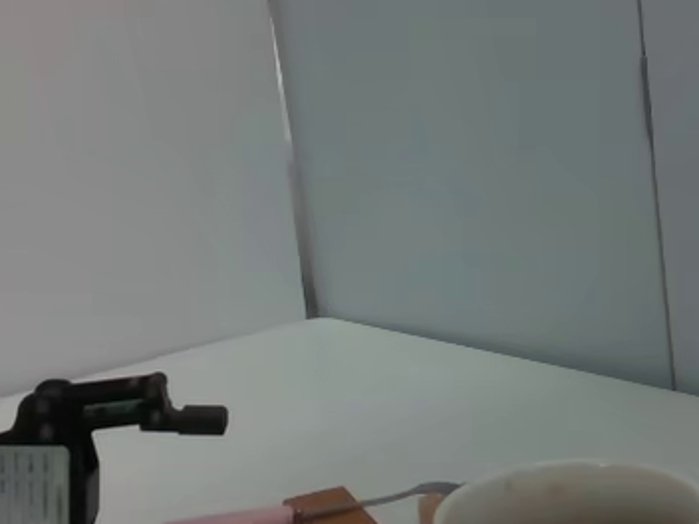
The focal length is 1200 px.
1. What depth does the camera see the spot at (396, 310) at? In meters, please.
0.974 m or so.
2. What's the distance from my viewpoint to the spot at (211, 70)? In meters, please.
1.006 m from the camera.
3. Does the spot at (143, 384) lie beyond 0.3 m of the camera? Answer yes or no.
Yes
4. is the spot at (582, 253) further away than 2 m from cam
Answer yes or no.
No
5. What distance separates the spot at (143, 384) from the spot at (0, 411)? In meters, please.
It's about 0.412 m.
6. Which has more distance from the camera: the spot at (459, 431) or the spot at (155, 237)?
Farther: the spot at (155, 237)
7. Along the viewing direction, how far away is the spot at (0, 411)? In meters, please.
I'd estimate 0.882 m.
